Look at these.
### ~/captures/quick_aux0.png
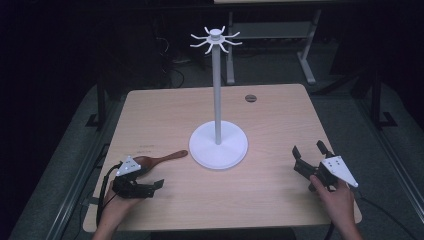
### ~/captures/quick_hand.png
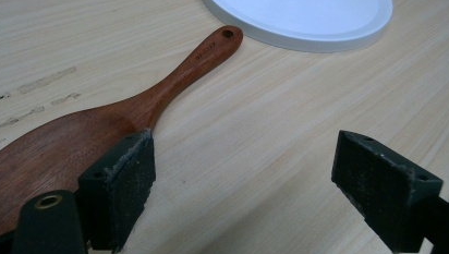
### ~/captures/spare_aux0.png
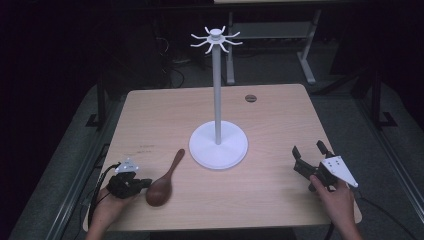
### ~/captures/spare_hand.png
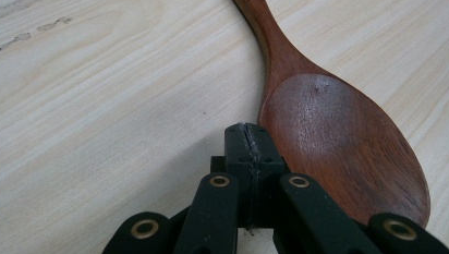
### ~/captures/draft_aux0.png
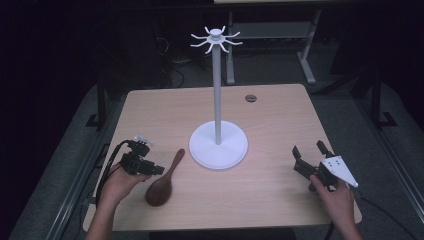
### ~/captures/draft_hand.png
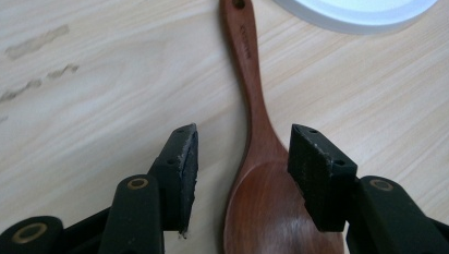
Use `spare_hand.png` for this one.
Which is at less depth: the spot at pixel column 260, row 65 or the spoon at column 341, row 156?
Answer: The spoon at column 341, row 156.
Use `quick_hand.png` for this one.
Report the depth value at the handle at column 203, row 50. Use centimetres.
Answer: 18.2 cm.
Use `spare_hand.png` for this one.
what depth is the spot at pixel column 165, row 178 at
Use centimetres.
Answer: 11.4 cm.
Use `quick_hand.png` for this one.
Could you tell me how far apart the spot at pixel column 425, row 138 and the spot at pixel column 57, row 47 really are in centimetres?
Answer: 29.2 cm.
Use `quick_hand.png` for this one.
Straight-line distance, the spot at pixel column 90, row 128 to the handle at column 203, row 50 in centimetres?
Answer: 9.7 cm.
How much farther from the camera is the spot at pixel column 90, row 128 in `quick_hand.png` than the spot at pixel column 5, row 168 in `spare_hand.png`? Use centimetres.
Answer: 2.7 cm.
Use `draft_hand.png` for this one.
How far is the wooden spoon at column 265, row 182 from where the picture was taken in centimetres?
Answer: 14.2 cm.
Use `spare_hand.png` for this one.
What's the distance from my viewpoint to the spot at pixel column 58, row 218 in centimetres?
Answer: 10.2 cm.
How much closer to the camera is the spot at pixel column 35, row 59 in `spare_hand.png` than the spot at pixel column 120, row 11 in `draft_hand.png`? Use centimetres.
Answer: 3.2 cm.
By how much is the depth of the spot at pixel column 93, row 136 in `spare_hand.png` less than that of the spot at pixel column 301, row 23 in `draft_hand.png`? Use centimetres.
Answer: 6.5 cm.
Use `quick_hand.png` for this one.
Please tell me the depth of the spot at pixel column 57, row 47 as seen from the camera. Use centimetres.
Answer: 19.0 cm.
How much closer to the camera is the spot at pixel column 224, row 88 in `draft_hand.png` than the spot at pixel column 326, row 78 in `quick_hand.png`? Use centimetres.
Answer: 3.3 cm.
